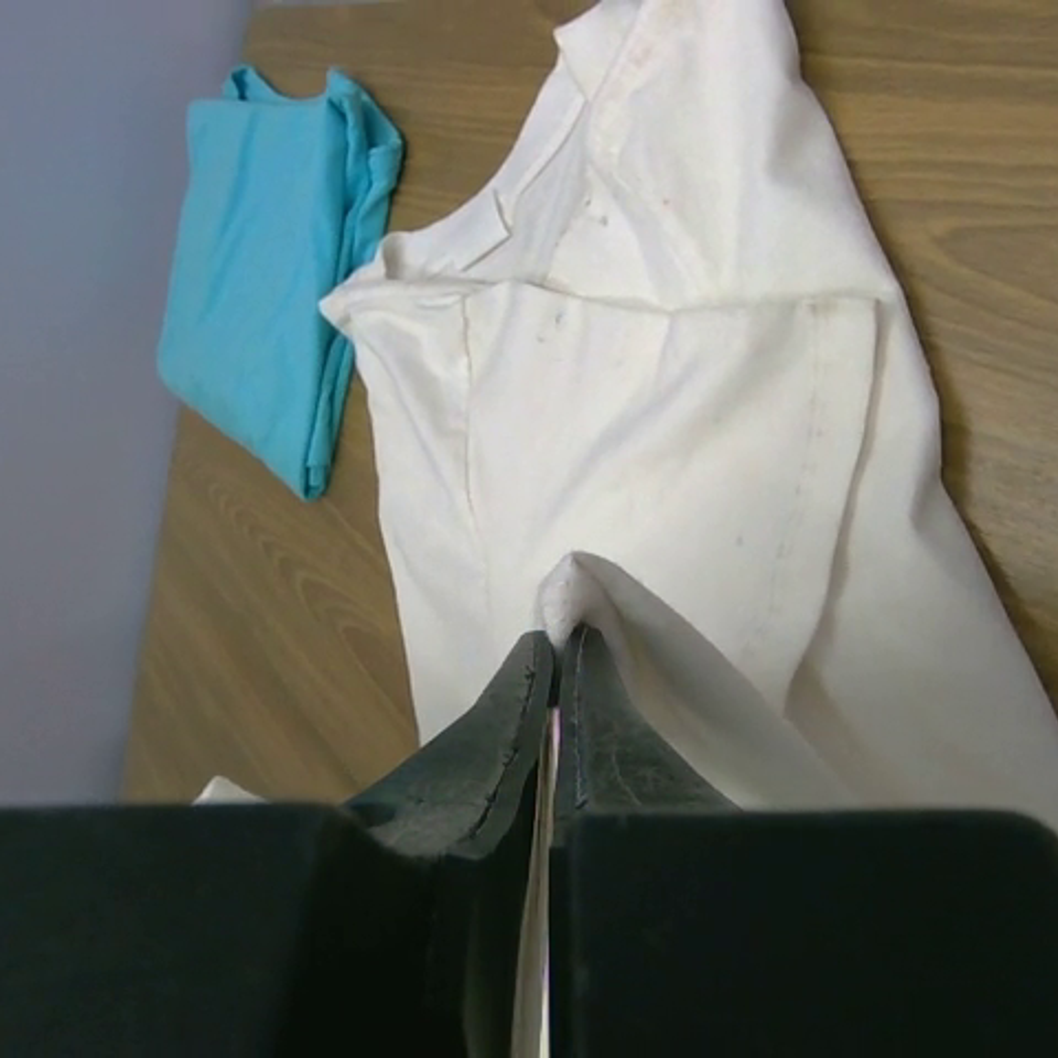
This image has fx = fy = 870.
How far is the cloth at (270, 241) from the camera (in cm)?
49.9
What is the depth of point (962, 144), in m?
0.224
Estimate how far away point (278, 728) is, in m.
0.515
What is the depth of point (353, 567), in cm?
45.3
